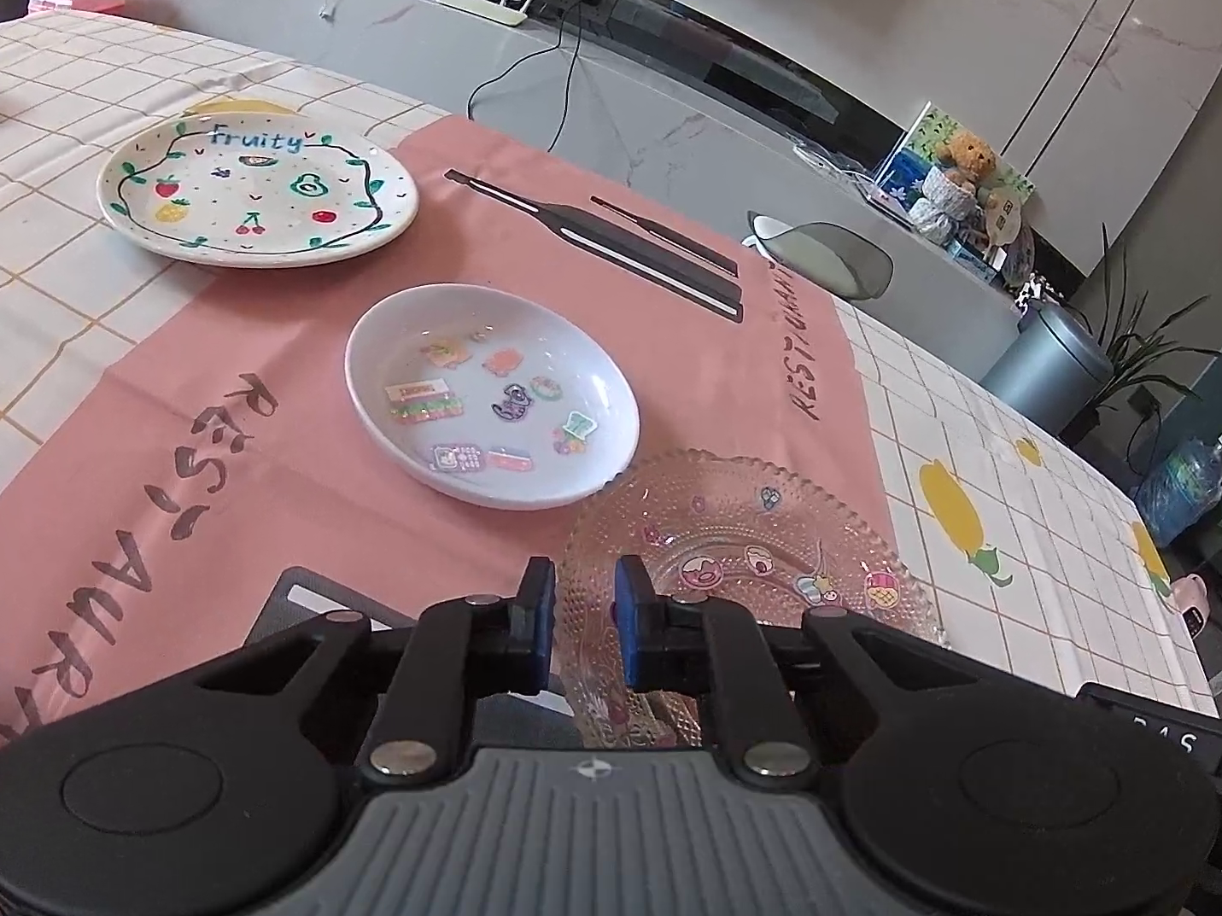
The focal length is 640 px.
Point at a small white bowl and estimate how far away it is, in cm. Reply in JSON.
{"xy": [477, 387], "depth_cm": 20.8}
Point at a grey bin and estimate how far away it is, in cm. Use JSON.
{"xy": [1051, 369], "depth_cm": 115.4}
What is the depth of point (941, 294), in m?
1.325
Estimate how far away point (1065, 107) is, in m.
1.154
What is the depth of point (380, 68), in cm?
122.2
